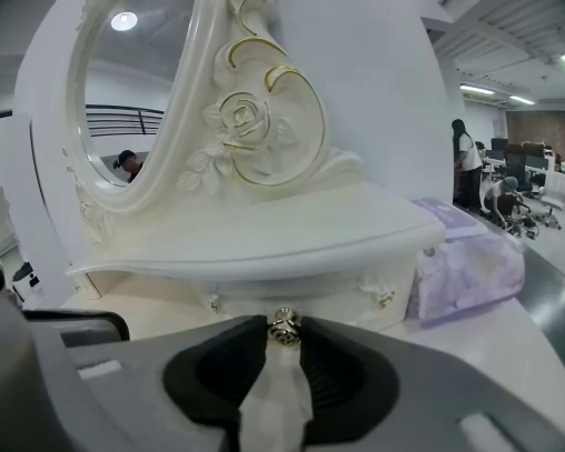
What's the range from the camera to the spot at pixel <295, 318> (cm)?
The depth is 10.3cm.
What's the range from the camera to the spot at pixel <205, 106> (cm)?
The depth is 17.7cm.
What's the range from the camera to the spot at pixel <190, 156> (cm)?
The depth is 20.8cm.
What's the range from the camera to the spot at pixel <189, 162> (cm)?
The depth is 21.2cm.
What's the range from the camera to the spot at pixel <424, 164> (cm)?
The depth is 18.3cm.
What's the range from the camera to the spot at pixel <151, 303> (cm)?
The depth is 21.9cm.
